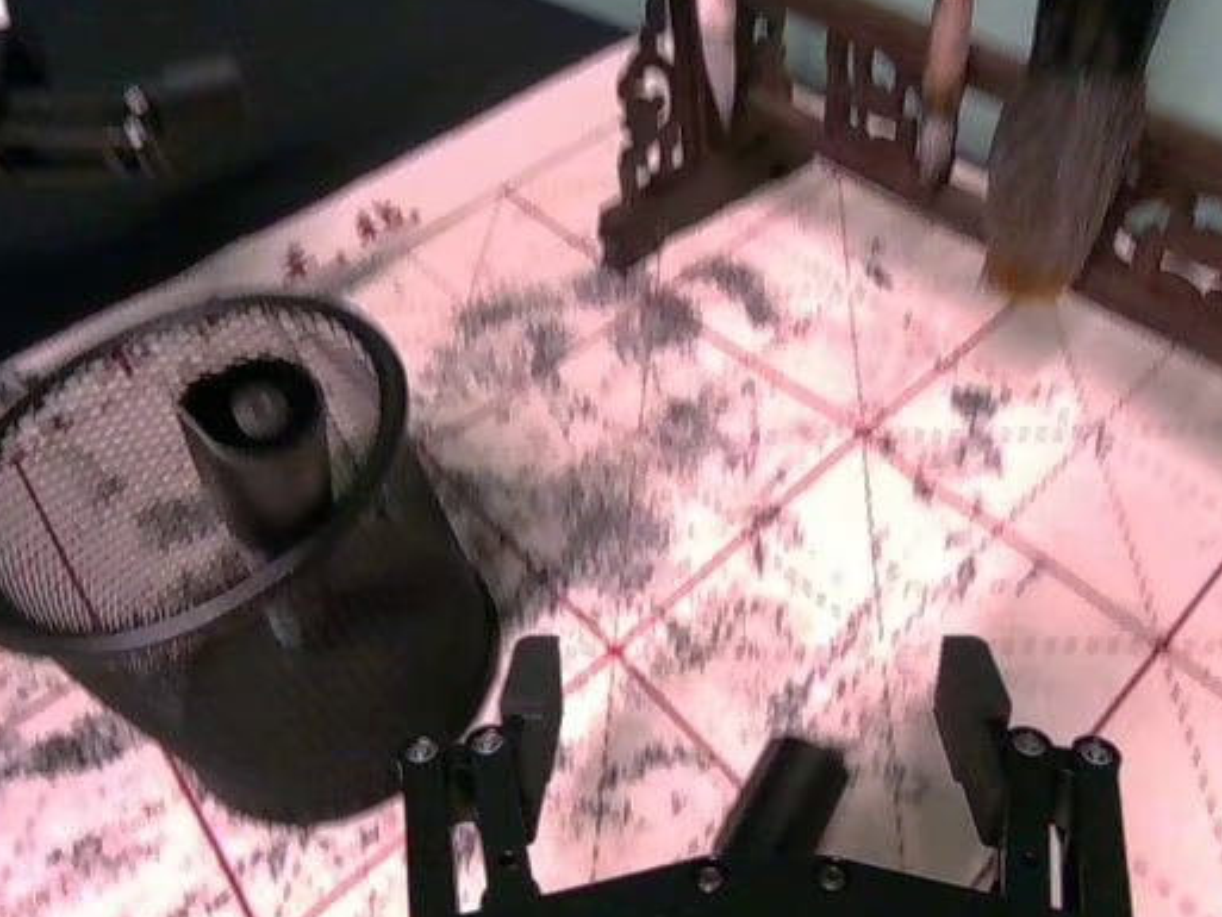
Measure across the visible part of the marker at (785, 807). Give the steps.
Physical span ~ 2.1 cm
Edges: (743, 788), (828, 827)
Span in the image = sqrt((828 - 743)**2 + (827 - 788)**2) = 94 px
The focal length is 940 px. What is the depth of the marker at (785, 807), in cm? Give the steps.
Depth = focal length * physical span / span in the image = 940 * 2.1 / 94 = 21.0 cm
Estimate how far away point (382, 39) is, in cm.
55.4
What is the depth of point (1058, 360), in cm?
33.0
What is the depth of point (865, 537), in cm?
28.2
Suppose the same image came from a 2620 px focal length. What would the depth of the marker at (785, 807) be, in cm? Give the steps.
Depth = focal length * physical span / span in the image = 2620 * 2.1 / 94 = 58.5 cm
